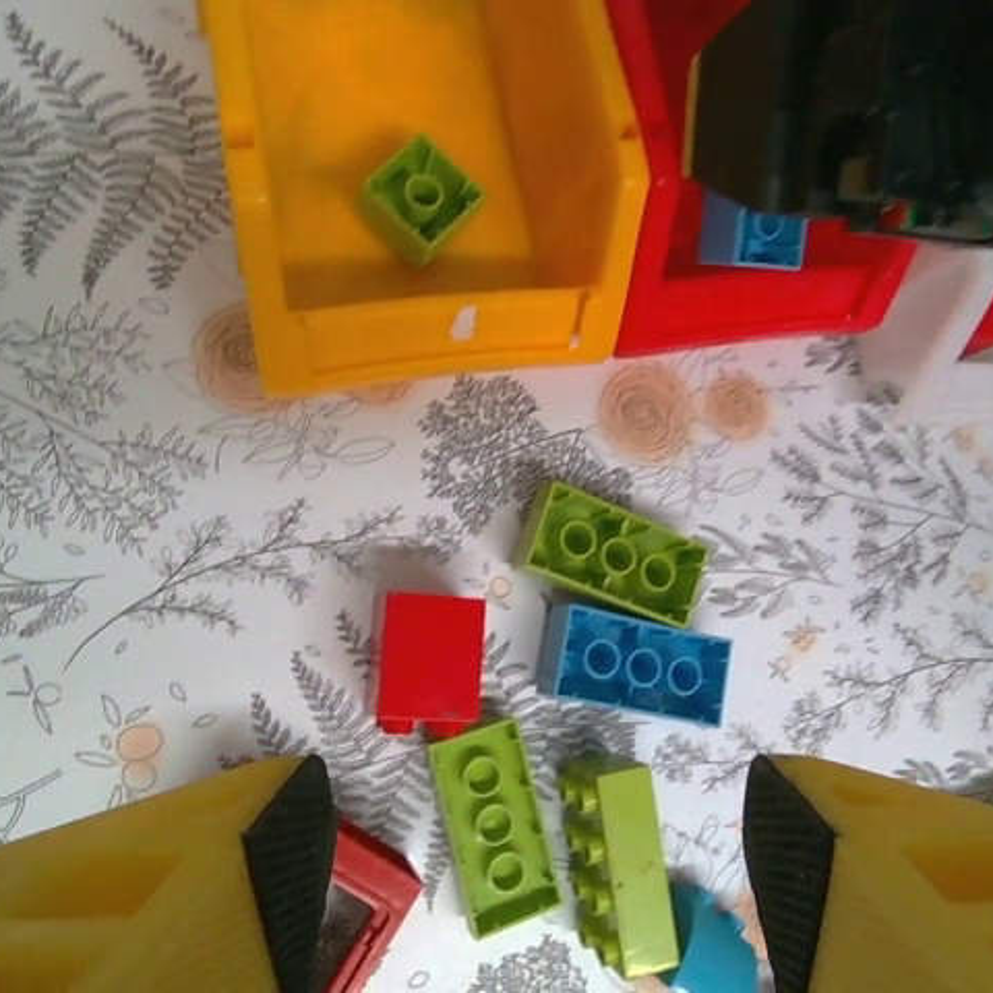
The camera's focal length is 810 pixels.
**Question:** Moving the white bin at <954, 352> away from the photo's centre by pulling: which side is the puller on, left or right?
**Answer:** Right.

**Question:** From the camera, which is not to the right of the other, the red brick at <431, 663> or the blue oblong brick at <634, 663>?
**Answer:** The red brick.

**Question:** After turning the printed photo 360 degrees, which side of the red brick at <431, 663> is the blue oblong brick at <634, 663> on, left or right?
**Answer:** Right.

